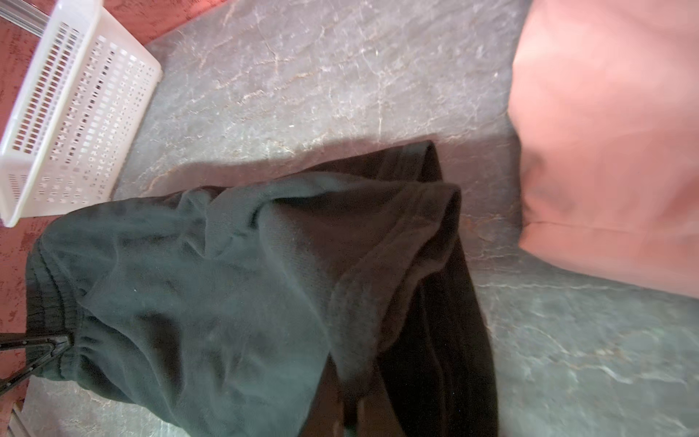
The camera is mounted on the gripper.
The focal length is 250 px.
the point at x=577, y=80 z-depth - 14.3 cm
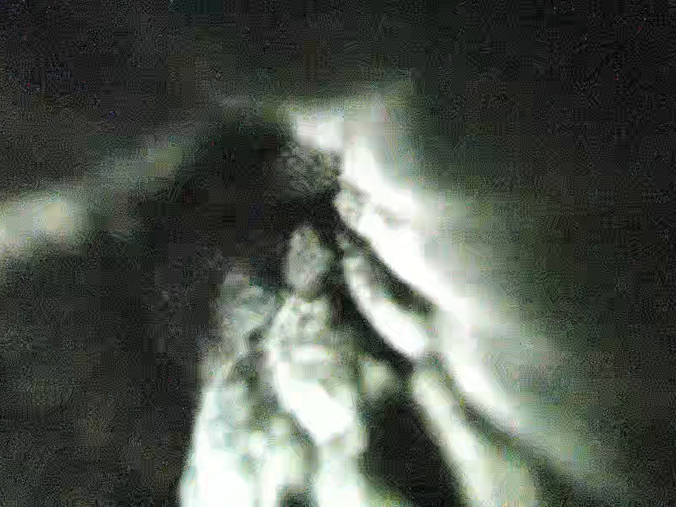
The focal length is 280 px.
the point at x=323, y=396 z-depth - 9.2 cm
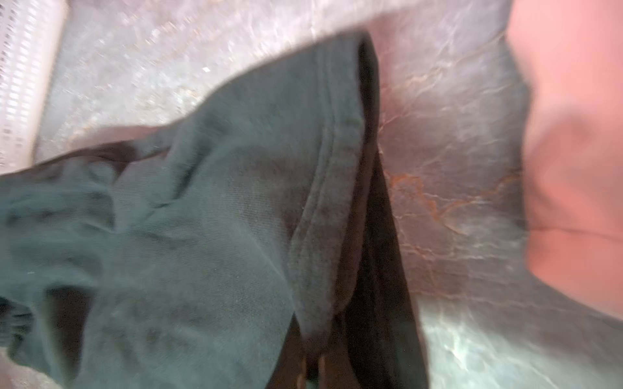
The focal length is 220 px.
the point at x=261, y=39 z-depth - 16.8 cm
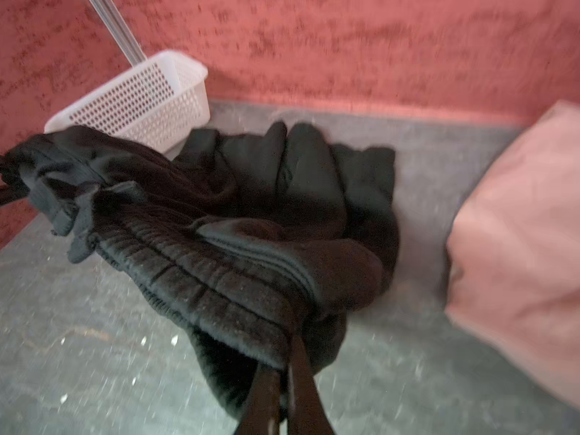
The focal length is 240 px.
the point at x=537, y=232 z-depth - 28.1 cm
